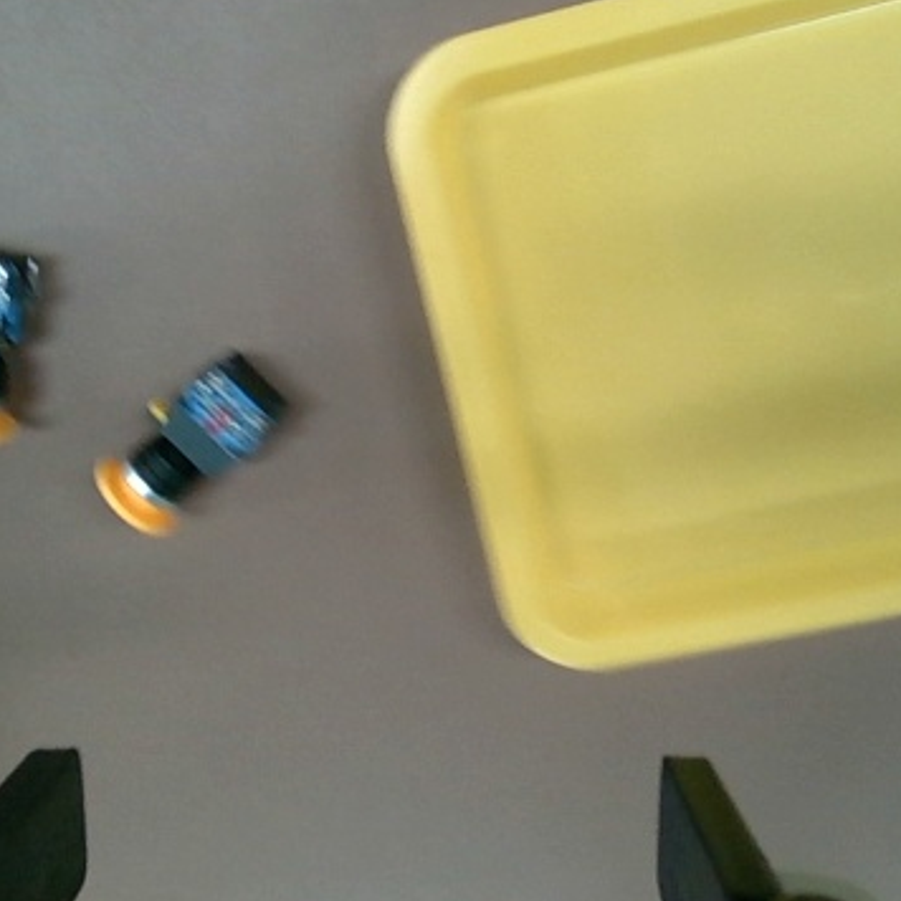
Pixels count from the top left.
Prompt: What would it take, sideways and vertically, for the arm to point at the yellow tray at <831, 254>?
A) left: 167 mm, up: 100 mm
B) left: 167 mm, down: 100 mm
C) right: 167 mm, down: 100 mm
D) right: 167 mm, up: 100 mm
Response: D

Prompt: Estimate how far from the lens the yellow tray at <831, 254> is.
A) 182 mm
B) 84 mm
C) 392 mm
Response: C

